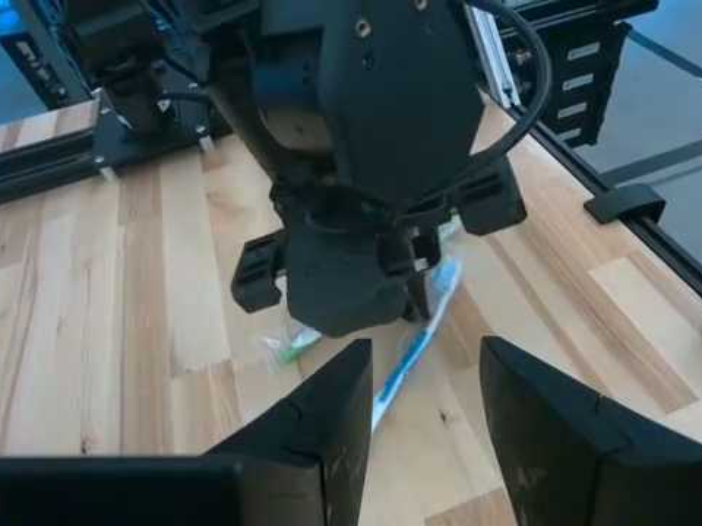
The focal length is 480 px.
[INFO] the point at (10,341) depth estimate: 39.4 centimetres.
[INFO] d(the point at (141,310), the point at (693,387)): 39.5 centimetres.
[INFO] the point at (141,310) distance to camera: 39.0 centimetres.
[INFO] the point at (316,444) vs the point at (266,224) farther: The point at (266,224).
